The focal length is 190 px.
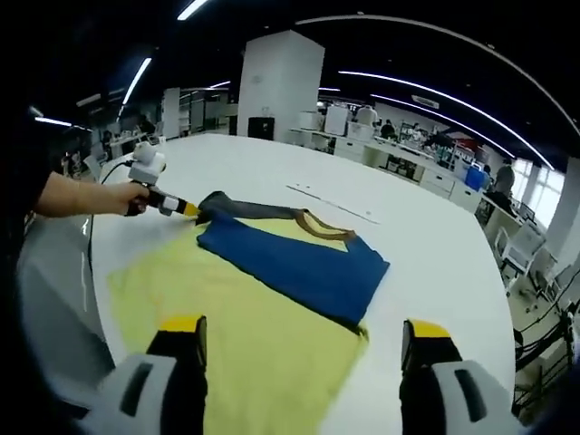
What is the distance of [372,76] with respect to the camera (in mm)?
3486

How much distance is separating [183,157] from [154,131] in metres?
4.229

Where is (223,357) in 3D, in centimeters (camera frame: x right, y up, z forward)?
(-8.5, -13.9, 16.6)

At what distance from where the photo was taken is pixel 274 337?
0.199 meters

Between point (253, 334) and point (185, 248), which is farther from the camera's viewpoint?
point (185, 248)

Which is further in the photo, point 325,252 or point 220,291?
point 325,252

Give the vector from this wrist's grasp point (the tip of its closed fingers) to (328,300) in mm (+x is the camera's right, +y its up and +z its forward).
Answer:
(27, -38, 120)

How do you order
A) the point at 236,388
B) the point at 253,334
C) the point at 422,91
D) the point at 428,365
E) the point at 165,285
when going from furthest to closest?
the point at 422,91
the point at 165,285
the point at 253,334
the point at 236,388
the point at 428,365

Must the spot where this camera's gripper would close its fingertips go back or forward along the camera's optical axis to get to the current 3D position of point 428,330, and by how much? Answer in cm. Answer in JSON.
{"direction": "back", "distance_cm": 5.0}

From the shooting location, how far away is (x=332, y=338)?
20.5 centimetres

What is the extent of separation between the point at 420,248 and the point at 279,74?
300.3 cm

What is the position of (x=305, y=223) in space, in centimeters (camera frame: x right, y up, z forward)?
(1.2, 1.8, 39.8)

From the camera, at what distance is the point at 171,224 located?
349 millimetres

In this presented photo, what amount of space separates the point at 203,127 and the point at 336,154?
4989mm

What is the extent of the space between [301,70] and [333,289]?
11.277 ft

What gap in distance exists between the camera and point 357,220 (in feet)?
1.480

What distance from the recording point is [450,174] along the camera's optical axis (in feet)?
6.209

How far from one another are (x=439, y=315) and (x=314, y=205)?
1.257ft

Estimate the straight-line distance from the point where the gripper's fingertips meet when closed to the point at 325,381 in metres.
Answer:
0.111

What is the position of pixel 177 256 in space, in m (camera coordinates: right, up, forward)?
(-0.212, -0.041, 0.279)

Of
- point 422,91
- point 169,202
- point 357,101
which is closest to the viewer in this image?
point 169,202

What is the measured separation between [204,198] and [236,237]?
21.3cm

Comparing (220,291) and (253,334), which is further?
(220,291)

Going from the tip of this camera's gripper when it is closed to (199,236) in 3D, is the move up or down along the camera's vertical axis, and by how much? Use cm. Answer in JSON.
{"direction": "up", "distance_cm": 4.6}

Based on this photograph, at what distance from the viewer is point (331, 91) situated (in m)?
5.315

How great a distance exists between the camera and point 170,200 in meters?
0.296

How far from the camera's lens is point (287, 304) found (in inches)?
9.51
